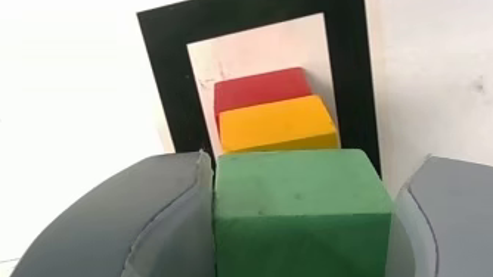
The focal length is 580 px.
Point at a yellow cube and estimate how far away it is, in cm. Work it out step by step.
Pixel: (297, 123)
Endpoints: (220, 126), (332, 121)
Apparent size = √((332 - 220)² + (126 - 121)²) = 112 px
Physical size ≈ 4.2 cm
Depth = focal length · physical size / apparent size = 580 · 4.2 / 112 = 21.8 cm
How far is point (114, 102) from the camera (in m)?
0.271
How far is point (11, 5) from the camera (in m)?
0.250
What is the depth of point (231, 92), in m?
0.251
